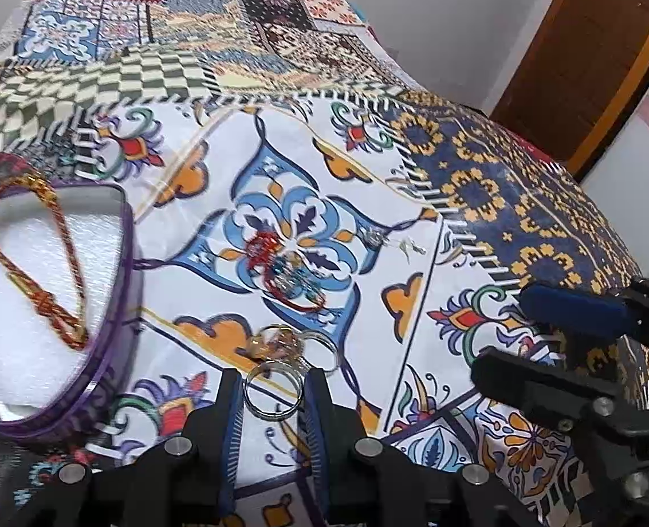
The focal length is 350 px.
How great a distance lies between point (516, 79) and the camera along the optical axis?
67.03 inches

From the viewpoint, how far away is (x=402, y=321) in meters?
0.166

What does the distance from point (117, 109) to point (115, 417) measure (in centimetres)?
16.3

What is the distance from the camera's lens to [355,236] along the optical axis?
0.191 m

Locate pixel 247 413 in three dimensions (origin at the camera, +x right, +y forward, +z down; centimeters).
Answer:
(-2.7, 11.7, 5.4)

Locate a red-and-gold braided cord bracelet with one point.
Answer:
(44, 261)

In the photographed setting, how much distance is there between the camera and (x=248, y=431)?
0.369 feet

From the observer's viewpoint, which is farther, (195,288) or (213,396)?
(195,288)

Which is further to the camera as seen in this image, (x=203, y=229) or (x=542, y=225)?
(x=542, y=225)

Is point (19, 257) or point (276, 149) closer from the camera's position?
point (19, 257)

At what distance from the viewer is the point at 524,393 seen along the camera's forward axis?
9.5 centimetres

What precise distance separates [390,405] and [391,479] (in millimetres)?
74

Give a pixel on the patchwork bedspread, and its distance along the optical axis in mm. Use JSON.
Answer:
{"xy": [492, 191], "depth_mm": 210}

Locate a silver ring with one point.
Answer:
(272, 394)

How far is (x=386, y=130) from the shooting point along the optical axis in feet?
0.782

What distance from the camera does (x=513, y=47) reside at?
1.661 m

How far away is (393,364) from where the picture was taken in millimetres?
150

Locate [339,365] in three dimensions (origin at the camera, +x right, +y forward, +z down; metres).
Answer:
(0.007, 0.142, 0.042)

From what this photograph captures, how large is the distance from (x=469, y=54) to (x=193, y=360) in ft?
7.253

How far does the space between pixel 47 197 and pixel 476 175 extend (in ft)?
0.778
